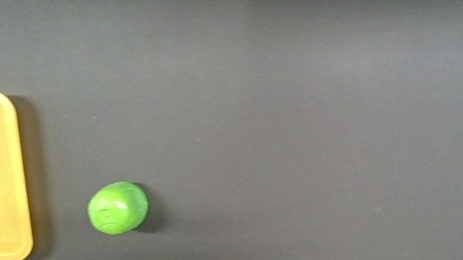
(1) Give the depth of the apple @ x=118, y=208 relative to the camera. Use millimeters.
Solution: I'd say 525 mm.
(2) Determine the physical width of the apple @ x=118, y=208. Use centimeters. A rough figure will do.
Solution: About 9 cm across.
